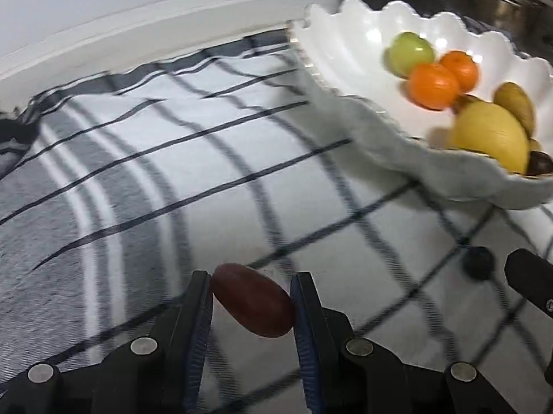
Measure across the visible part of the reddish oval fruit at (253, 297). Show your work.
Actual size ≈ 1.8 cm
Opposite edges: (236, 320), (268, 278)
Size in the image = √((268 − 236)² + (320 − 278)²) = 53 px
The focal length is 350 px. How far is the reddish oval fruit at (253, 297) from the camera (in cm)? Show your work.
Distance from the camera = focal length × actual size / size in the image = 350 × 1.8 / 53 = 11.9 cm
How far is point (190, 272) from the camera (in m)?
0.181
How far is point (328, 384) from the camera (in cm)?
6.7
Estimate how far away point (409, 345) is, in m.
0.148
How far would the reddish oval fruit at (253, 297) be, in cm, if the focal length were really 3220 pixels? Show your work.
Distance from the camera = focal length × actual size / size in the image = 3220 × 1.8 / 53 = 109.4 cm
